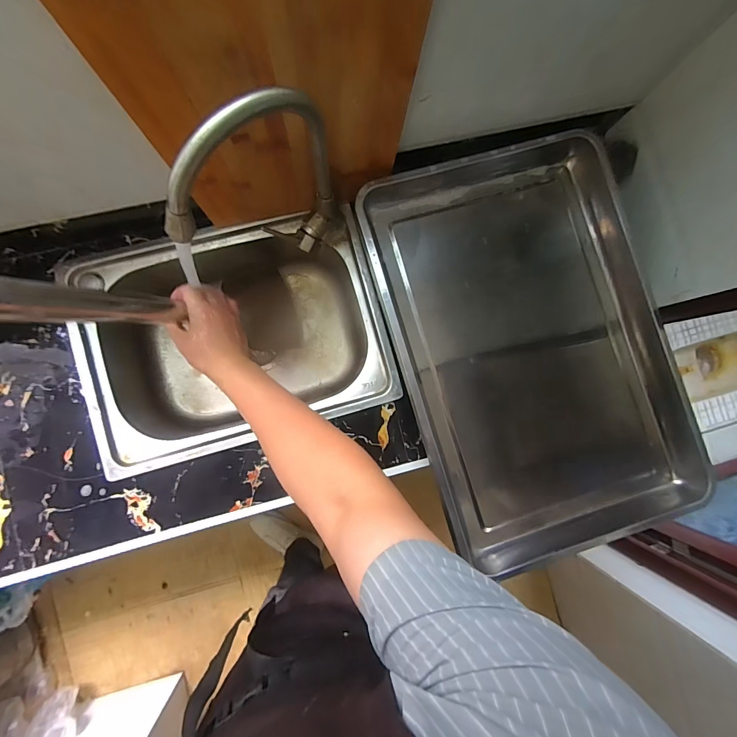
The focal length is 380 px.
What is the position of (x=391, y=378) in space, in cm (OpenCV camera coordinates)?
(3.7, 1.6, 60.3)

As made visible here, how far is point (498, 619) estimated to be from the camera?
0.212 metres

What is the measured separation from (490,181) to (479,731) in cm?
63.5

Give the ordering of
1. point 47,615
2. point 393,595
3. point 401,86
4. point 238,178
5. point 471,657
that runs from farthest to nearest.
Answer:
point 47,615, point 238,178, point 401,86, point 393,595, point 471,657

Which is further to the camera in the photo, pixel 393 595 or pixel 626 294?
pixel 626 294

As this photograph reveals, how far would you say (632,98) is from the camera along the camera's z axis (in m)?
0.528

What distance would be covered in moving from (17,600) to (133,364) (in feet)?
2.610

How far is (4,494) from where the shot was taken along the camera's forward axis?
547mm

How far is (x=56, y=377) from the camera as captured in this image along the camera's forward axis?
22.08 inches

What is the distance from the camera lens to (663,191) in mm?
560

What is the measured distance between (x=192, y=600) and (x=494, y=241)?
4.525 feet

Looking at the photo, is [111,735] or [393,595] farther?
[111,735]

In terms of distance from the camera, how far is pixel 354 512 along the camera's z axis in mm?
334

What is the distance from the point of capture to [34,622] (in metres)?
1.134

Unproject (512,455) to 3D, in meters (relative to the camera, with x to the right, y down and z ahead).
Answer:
(0.217, 0.131, 0.566)

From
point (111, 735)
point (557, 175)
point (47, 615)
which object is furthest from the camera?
point (47, 615)

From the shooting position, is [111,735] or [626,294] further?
[111,735]

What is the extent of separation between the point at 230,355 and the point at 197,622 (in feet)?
3.919

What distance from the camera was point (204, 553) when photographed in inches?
49.37

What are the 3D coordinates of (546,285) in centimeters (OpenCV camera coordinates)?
(28.0, -13.1, 58.8)

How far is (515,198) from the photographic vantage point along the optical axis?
590 mm

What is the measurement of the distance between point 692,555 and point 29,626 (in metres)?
1.793

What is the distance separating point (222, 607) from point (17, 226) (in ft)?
4.004
